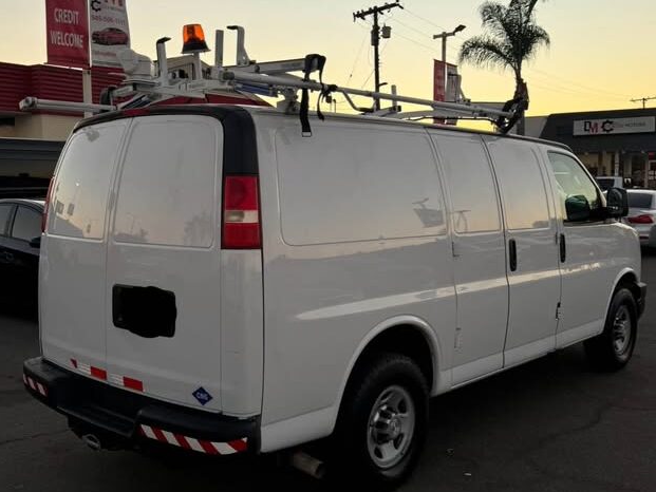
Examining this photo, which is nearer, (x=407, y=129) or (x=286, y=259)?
(x=286, y=259)

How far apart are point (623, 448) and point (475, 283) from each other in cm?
149

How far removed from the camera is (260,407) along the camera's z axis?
3.10 meters

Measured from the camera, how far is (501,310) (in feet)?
14.8

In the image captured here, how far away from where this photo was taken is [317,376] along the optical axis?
131 inches

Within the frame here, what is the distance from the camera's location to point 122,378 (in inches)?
136

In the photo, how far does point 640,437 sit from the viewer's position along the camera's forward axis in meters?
4.74

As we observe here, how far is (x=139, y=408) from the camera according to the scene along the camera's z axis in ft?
11.1

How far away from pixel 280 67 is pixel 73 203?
1368 millimetres

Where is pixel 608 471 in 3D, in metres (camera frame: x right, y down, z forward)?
(1.65, 1.33, 4.19)

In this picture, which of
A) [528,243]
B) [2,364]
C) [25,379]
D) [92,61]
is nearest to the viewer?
[25,379]

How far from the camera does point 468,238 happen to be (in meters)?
4.26

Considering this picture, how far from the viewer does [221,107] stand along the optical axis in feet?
10.7

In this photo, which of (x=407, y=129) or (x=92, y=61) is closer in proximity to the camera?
(x=407, y=129)

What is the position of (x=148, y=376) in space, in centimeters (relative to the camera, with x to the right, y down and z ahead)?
(-86, 62, 334)

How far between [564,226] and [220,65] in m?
2.93

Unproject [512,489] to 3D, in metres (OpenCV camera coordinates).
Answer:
(1.02, 1.35, 3.93)

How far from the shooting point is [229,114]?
10.4 feet

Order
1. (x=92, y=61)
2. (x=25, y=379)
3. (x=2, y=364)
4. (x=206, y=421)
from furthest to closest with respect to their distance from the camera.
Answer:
(x=92, y=61), (x=2, y=364), (x=25, y=379), (x=206, y=421)

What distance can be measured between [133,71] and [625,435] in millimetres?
3908

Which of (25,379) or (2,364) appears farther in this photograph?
(2,364)

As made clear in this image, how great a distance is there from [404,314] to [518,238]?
54.0 inches

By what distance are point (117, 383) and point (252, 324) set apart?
92 centimetres
